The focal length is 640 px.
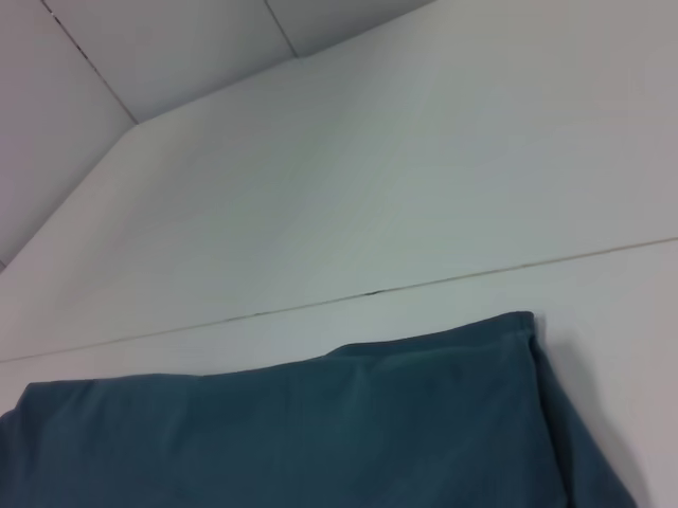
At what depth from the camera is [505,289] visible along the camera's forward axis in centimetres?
40.5

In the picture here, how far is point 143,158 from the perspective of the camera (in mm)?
1045

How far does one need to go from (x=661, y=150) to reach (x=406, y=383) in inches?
9.13

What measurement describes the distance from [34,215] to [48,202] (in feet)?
0.111

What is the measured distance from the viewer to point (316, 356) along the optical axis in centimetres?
45.2

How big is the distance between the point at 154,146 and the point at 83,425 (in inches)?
24.49

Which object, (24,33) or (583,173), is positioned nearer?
(583,173)

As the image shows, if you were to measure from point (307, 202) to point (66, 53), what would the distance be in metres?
0.731

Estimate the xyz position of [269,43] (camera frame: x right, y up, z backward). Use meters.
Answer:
(-0.119, 0.336, -1.018)

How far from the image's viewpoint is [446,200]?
1.687ft

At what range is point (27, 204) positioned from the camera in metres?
1.049

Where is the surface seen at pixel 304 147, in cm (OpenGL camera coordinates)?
(-4.7, 12.6, -74.4)

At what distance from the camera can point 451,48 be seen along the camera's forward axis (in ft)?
2.432

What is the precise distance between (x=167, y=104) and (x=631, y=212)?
0.958 m

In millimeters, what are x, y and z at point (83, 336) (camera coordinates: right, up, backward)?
(-270, -82, -666)

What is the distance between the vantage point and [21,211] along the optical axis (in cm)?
104.1

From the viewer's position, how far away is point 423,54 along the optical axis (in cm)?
77.1

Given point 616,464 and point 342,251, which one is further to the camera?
point 342,251

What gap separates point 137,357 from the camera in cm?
57.7

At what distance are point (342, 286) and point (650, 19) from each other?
360 millimetres

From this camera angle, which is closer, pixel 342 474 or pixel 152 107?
pixel 342 474

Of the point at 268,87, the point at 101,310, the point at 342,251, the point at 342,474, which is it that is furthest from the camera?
the point at 268,87

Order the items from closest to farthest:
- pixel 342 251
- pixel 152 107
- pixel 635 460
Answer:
pixel 635 460 → pixel 342 251 → pixel 152 107
